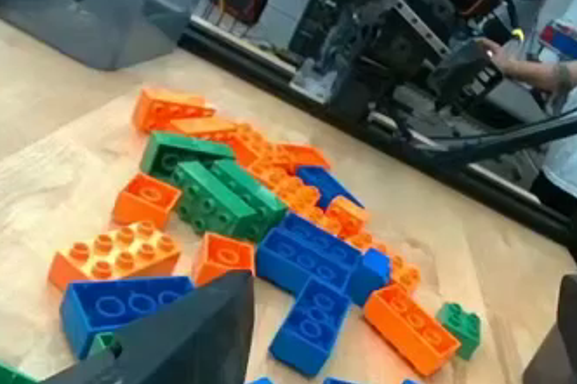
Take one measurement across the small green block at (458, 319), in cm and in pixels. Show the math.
Actual size ≈ 4.0 cm
Edges: (448, 302), (476, 348)
Apparent size = √((476 − 448)² + (348 − 302)²) = 54 px
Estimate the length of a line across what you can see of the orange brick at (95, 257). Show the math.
Actual size ≈ 6.8 cm
Edges: (50, 264), (176, 245)
Apparent size = √((176 − 50)² + (264 − 245)²) = 127 px
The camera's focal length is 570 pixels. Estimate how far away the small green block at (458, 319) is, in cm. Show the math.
Distance from the camera = focal length × actual size / apparent size = 570 × 4.0 / 54 = 42.2 cm
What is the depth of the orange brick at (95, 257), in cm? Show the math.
Distance from the camera = focal length × actual size / apparent size = 570 × 6.8 / 127 = 30.5 cm
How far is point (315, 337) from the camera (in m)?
0.333
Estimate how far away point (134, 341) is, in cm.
7.5
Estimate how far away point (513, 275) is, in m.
0.618
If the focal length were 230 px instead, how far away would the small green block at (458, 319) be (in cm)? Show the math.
Distance from the camera = focal length × actual size / apparent size = 230 × 4.0 / 54 = 17.0 cm
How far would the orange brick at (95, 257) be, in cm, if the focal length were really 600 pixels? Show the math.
Distance from the camera = focal length × actual size / apparent size = 600 × 6.8 / 127 = 32.1 cm
